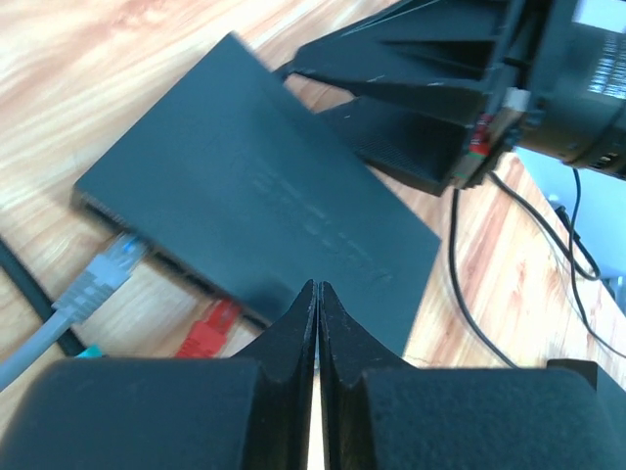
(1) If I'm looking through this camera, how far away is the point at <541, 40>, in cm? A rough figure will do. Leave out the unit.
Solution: 15
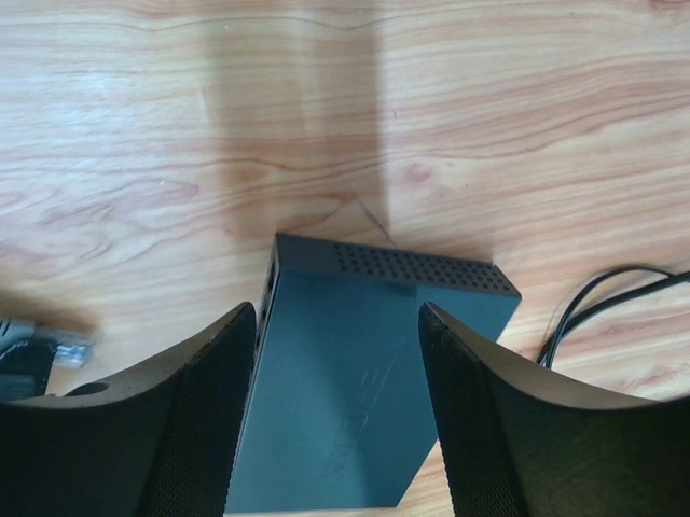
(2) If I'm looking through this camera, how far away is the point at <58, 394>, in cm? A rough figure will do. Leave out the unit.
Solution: 18
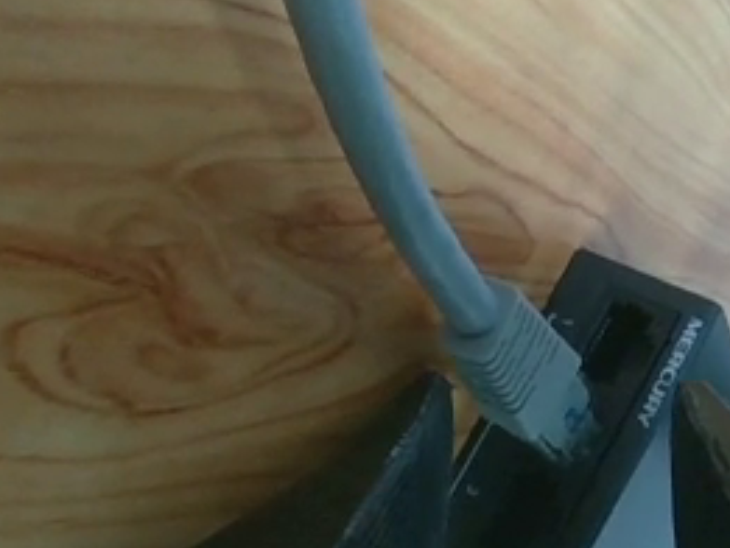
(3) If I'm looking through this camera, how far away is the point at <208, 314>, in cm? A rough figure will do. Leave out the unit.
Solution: 11
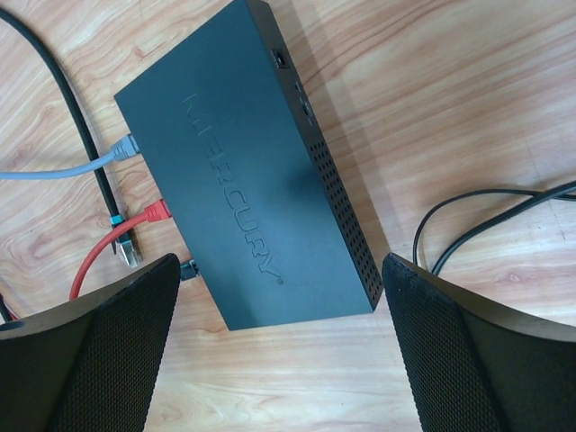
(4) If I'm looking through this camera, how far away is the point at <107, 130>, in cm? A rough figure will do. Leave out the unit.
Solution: 25
